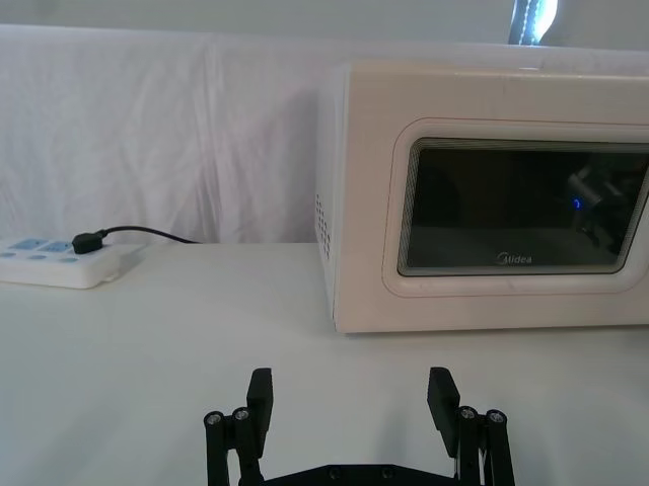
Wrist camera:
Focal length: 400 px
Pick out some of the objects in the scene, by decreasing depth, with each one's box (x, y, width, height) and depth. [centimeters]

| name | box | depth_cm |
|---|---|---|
| white cloth curtain | [0, 26, 590, 216] | 62.6 |
| black power plug | [72, 232, 32, 22] | 49.0 |
| white power strip | [0, 238, 120, 51] | 47.4 |
| white microwave oven | [315, 50, 334, 282] | 34.2 |

